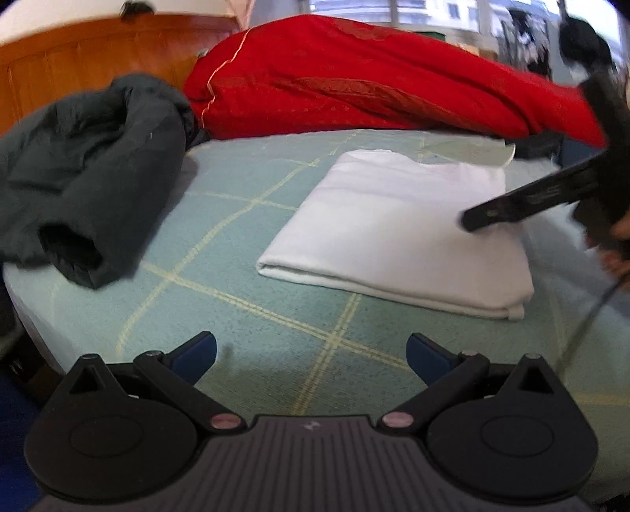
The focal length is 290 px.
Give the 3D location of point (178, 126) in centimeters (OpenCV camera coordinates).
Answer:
(-20.6, -21.6, 38.4)

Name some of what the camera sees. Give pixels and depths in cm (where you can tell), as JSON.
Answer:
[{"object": "white garment", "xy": [398, 232], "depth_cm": 22.2}, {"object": "dark green jacket", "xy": [87, 166]}, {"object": "pale green bed sheet", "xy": [236, 221], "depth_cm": 29.9}, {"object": "red quilt", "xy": [374, 87], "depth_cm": 60.1}]

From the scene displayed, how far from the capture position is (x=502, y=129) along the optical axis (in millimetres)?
582

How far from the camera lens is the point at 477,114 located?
58.1 centimetres

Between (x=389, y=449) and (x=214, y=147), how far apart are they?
72.5 centimetres

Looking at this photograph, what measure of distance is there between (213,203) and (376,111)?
516mm

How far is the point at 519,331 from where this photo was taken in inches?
6.31

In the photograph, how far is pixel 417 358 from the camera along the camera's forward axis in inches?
4.74

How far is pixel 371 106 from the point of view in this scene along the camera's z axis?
0.638 metres

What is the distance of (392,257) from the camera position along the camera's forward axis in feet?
0.681

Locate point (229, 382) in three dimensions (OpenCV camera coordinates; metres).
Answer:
(-0.050, 0.071, 0.166)

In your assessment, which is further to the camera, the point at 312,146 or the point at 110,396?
the point at 312,146

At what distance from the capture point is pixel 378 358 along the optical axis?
0.166 m

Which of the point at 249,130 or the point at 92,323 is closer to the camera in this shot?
the point at 92,323

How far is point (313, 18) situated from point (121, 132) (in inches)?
30.44

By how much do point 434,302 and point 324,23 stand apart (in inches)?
39.19

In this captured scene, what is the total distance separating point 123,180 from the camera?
0.246 meters

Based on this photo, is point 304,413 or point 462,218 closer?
point 304,413
